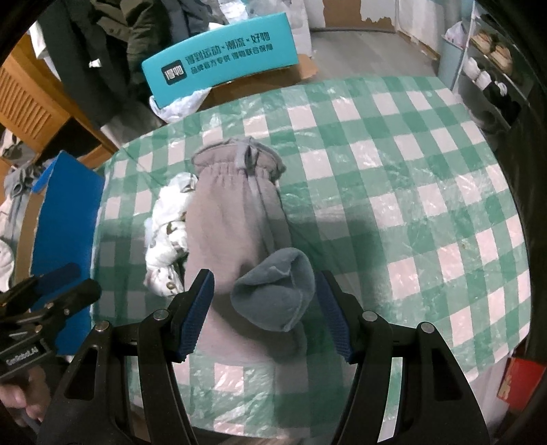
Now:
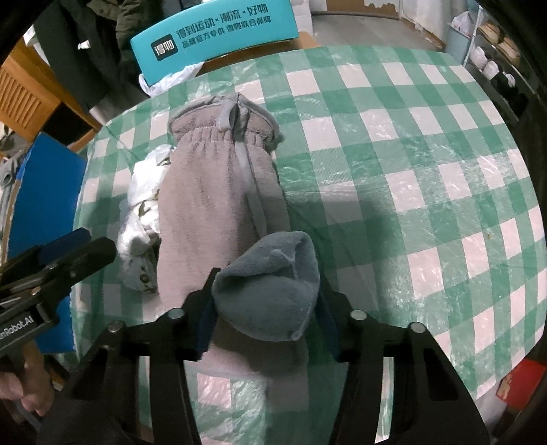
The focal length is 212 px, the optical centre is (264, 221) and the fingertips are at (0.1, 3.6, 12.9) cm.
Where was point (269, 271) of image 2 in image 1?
[268, 281]
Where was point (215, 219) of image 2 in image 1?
[233, 237]
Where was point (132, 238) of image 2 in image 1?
[161, 252]
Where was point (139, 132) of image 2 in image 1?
[157, 157]
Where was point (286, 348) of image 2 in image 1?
[289, 339]
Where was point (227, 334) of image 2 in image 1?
[243, 326]
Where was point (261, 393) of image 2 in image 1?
[269, 377]
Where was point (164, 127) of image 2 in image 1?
[181, 154]
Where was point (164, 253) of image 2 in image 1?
[192, 264]
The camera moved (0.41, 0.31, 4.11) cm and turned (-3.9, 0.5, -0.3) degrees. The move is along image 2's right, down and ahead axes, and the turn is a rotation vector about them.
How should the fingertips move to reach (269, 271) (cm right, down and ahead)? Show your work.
Same point in image 1: (268, 281)
Lens distortion: too large to triangulate
Depth: about 8.9 cm
Right of the camera = (x - centre x) * depth / focal length = (269 - 264) * 8.9 / 212 = 0.2 cm
Down from the camera = (y - centre y) * depth / focal length = (271 - 221) * 8.9 / 212 = 2.1 cm
Offset = (right, down, depth) - fingertips = (0.2, 2.1, 8.9) - (0.1, 3.6, 12.9) = (0.1, -1.5, -4.0) cm
Between the fingers? no
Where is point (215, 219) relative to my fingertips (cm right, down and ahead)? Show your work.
Same point in image 1: (233, 237)
Lens distortion: small
Without the rotation = (233, 237) rotated by (3.9, -0.5, 0.3) degrees = (231, 222)
Shift in x = 231 - 215 = 16 px
Pixels from centre = 231 - 264 = -33 px
Depth = (focal length * move right - pixels from centre * move ahead) / shift = (212 * 0.41 - (-33) * 4.11) / 16 = (86.92 - (-135.63)) / 16 = 222.55 / 16 = 13.9 cm
Right of the camera = (x - centre x) * depth / focal length = (215 - 264) * 13.9 / 212 = -3.2 cm
Down from the camera = (y - centre y) * depth / focal length = (219 - 221) * 13.9 / 212 = -0.1 cm
Offset = (right, down, depth) - fingertips = (-3.2, -0.1, 13.9) - (0.1, 3.6, 12.9) = (-3.3, -3.7, 1.0) cm
Between the fingers? no
